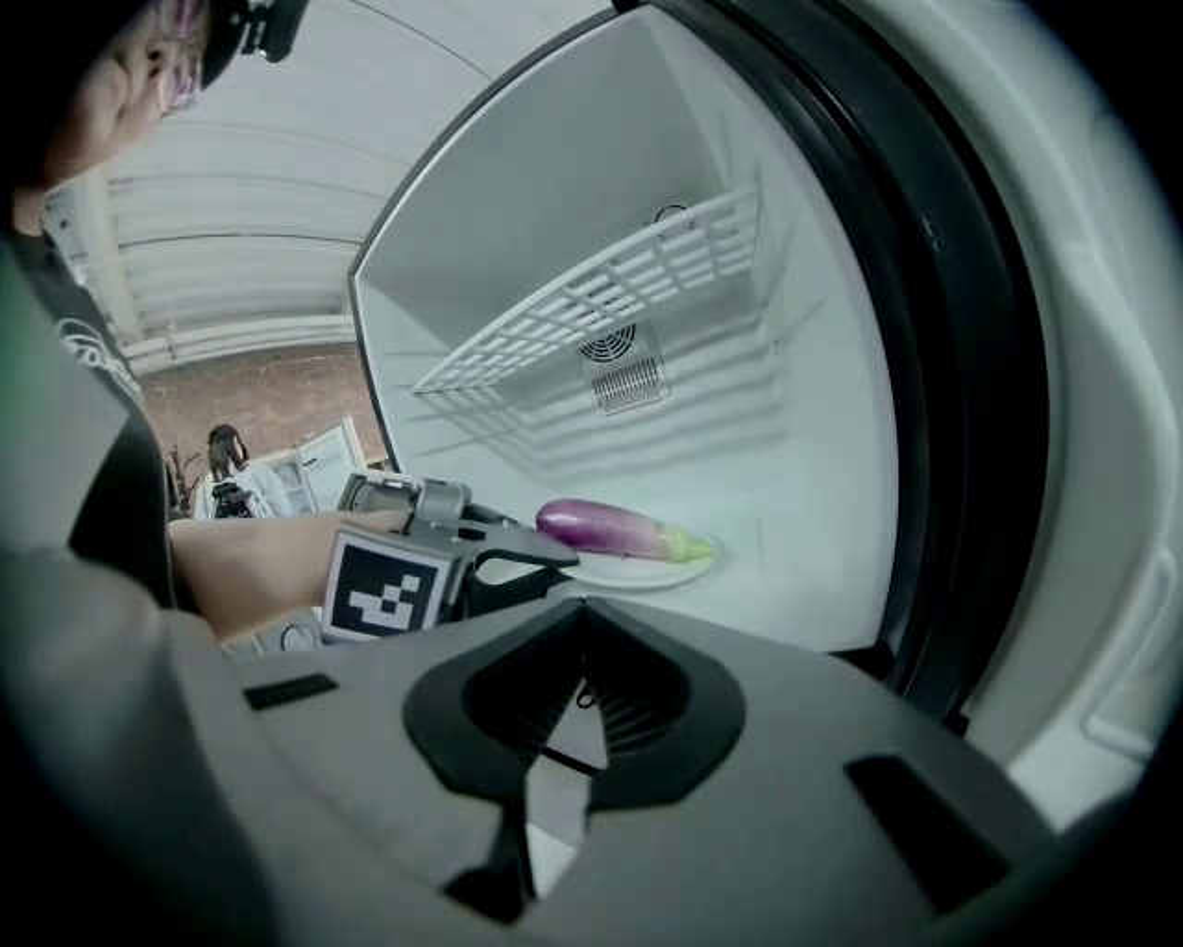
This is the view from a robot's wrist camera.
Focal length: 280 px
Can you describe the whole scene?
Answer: A small, open fridge-like compartment with a white wire rack holds a purple eggplant on a white plate. A gripper with a square black-and-white marker reaches in toward the plate, and another gripper's dark jaws are in the foreground. A person wearing glasses is at the left edge, and another person with dark hair is in the background.
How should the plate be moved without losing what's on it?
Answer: Grip it firmly by the rim and keep it level so the food doesn't roll off.
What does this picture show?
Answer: It shows a gripper reaching toward a plate with an eggplant on it inside an open, white-lined compartment.
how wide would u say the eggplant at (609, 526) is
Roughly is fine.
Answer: around 0.04 meters
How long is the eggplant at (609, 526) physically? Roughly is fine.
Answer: around 0.17 meters
